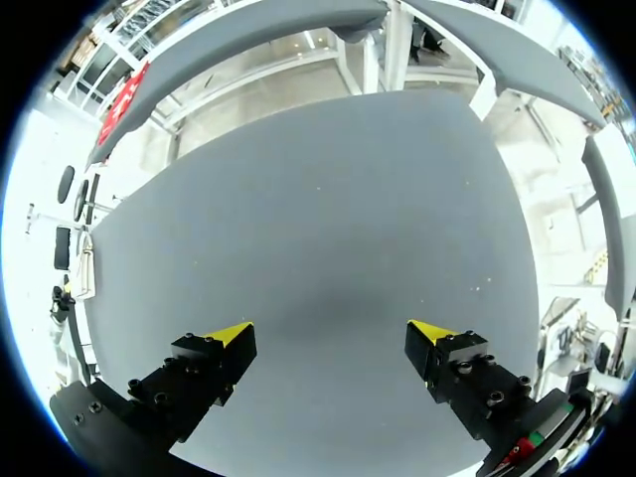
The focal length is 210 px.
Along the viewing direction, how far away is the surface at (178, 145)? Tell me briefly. About 1.284 m.
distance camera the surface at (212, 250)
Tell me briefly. Somewhere near 0.252 m.
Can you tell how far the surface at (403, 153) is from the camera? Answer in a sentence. That's 0.237 m.
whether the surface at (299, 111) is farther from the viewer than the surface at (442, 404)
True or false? True
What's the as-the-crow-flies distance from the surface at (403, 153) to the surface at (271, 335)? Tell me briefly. Close to 0.277 m.
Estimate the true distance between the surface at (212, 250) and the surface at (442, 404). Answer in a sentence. They're about 0.370 m apart.
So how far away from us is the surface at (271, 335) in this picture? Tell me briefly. About 0.227 m from the camera.
